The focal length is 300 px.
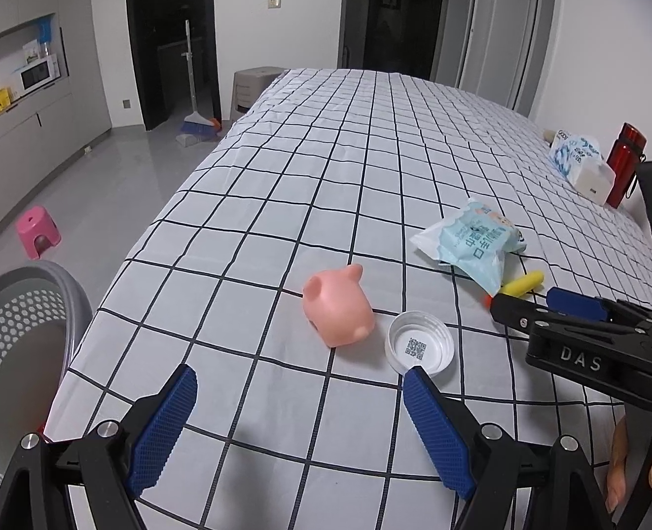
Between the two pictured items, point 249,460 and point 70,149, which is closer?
point 249,460

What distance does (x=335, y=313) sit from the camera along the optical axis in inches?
5.89

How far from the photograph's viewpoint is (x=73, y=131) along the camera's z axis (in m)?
1.76

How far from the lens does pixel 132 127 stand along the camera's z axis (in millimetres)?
2275

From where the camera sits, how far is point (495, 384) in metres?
0.15

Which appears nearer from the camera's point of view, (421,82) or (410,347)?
(410,347)

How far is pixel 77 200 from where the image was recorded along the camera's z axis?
1.49 m

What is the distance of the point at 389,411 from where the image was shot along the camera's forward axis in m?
0.14

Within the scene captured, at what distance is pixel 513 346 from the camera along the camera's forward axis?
0.17 meters

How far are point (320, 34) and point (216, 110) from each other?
1.04 meters

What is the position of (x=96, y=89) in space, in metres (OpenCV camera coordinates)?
(-2.059, -1.705, 1.841)

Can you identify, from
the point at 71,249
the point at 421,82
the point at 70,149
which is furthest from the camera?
the point at 70,149

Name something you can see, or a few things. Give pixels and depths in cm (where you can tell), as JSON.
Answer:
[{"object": "wipes packet", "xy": [473, 246], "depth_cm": 19.5}, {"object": "white bottle cap", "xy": [420, 345], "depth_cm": 16.6}, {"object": "pink pig toy", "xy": [340, 306], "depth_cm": 15.0}, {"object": "pink stool", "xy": [38, 232]}]

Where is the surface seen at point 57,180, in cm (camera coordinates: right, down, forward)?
(-217.1, -76.1, 168.7)

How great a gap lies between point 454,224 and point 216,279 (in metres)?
0.17

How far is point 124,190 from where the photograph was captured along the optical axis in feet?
5.15

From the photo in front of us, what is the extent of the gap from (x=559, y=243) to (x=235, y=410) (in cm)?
35.0
